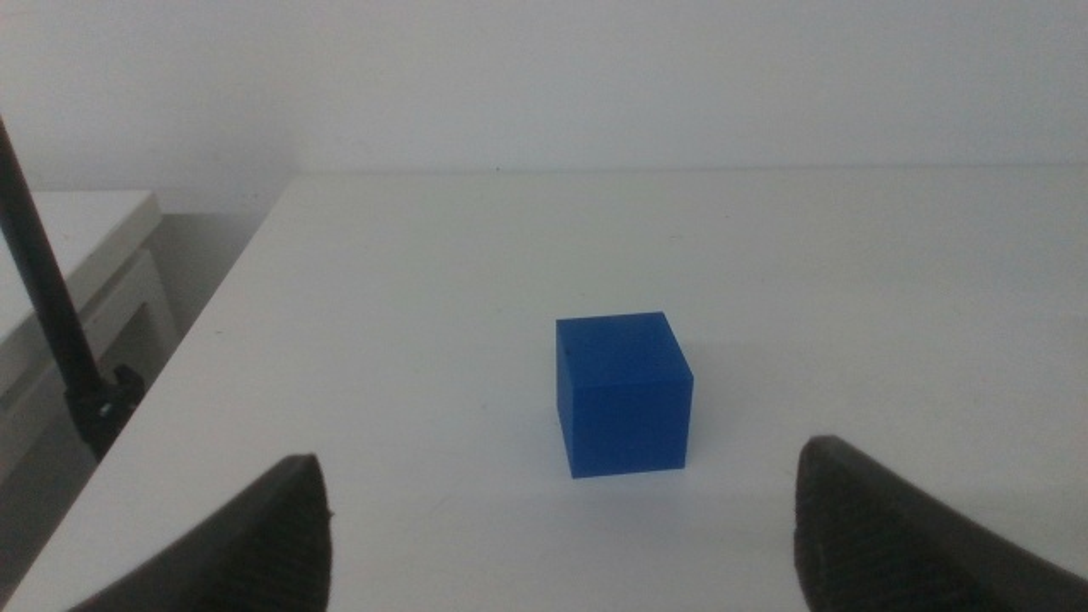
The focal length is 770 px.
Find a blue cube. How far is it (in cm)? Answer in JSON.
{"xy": [623, 393], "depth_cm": 30.9}
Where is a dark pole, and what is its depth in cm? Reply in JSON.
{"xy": [51, 289], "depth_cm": 43.8}
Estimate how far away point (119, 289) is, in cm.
57.2
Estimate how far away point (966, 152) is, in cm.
62.7
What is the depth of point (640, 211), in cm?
57.4
